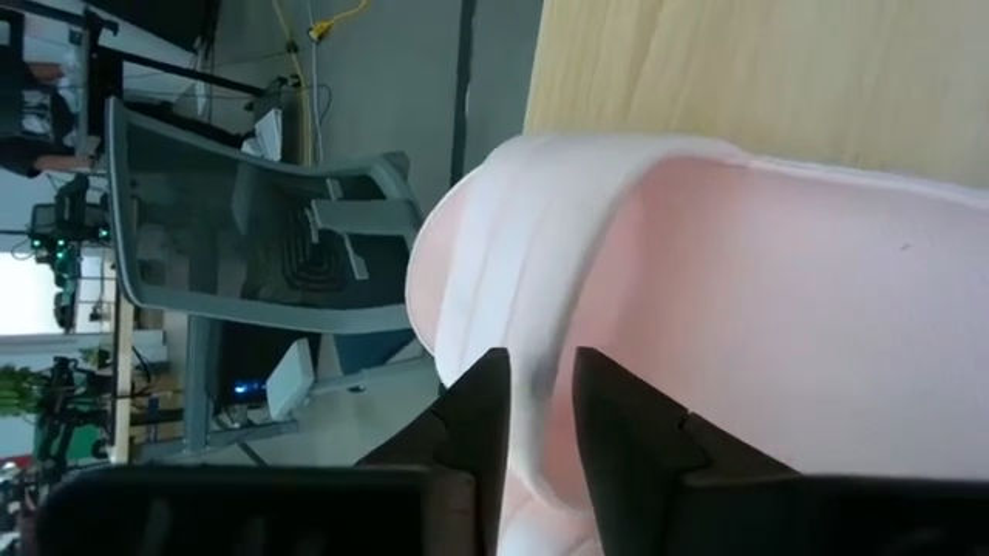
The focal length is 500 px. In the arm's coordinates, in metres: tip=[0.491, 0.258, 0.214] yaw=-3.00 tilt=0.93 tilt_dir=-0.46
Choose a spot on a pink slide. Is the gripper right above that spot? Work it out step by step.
Pink slide: at (774, 280)
Going straight down, the gripper lands at: (545, 370)
Offset right in the picture ≈ 0.026 m
Offset up in the picture ≈ 0.022 m
Picture right, in the arm's axes = (cos(yaw), sin(yaw)) = (cos(-3.00), sin(-3.00)) = (-0.990, -0.141)
Picture up, in the arm's axes = (-sin(yaw), cos(yaw)) = (0.141, -0.990)
Move = offset right * picture right + offset up * picture up = 0.026 * (-0.990, -0.141) + 0.022 * (0.141, -0.990) = (-0.023, -0.025) m
Target = tip + move = (0.491, 0.258) + (-0.023, -0.025) = (0.468, 0.233) m
Length of the move = sqrt((-0.023)^2 + (-0.025)^2) = 0.034 m
Lined up (within 0.02 m)? 0.034 >= 0.02, so no
